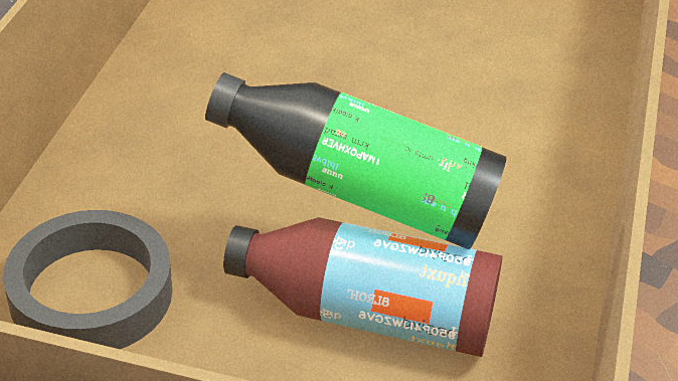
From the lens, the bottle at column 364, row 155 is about 66 centimetres away.
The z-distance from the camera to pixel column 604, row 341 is 65 centimetres.
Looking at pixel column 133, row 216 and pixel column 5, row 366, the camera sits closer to pixel column 5, row 366.
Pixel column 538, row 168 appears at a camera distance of 83 centimetres.
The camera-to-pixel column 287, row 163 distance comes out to 67 centimetres.
